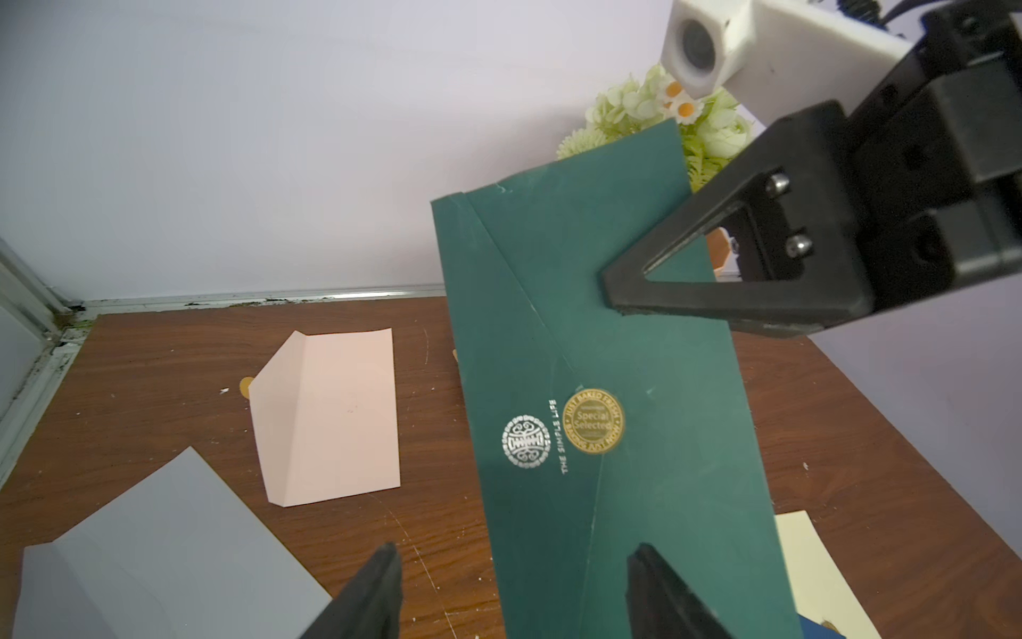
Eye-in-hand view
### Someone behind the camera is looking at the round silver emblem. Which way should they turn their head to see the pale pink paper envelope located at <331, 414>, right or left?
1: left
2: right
1

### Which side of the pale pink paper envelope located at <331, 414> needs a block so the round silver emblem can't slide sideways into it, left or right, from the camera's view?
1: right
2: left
1

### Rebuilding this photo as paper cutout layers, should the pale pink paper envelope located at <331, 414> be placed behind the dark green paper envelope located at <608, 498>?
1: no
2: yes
2

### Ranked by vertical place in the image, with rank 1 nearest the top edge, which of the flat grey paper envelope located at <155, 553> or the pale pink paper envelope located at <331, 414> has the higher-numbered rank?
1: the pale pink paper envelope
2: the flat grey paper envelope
2

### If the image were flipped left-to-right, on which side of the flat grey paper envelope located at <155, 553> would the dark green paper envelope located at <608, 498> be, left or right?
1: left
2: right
1

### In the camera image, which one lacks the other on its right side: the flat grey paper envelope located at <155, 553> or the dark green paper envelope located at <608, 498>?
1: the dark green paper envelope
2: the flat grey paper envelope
1

